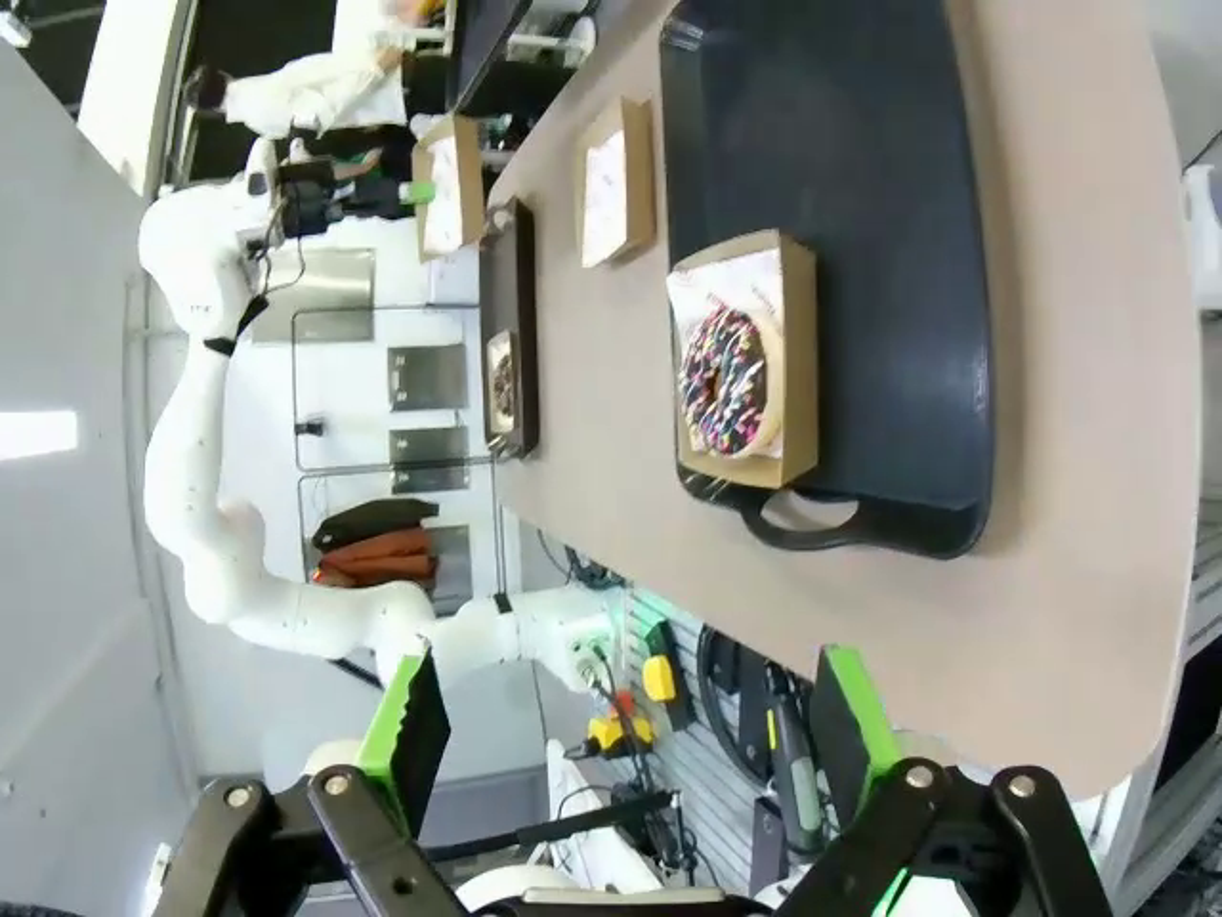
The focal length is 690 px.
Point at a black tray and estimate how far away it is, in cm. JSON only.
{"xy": [816, 119], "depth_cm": 36.6}
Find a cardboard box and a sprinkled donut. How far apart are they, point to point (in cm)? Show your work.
Cardboard box: at (447, 153), depth ~ 65.4 cm
Sprinkled donut: at (732, 358), depth ~ 40.9 cm
Difference across the image ~ 35.9 cm
Depth difference = 65.4 - 40.9 = 24.5 cm
Distance = sqrt(difference across the image**2 + depth difference**2) = sqrt(35.9**2 + 24.5**2) = 43.5 cm
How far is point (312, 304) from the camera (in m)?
3.906
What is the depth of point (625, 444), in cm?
69.1
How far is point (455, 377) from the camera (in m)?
4.285
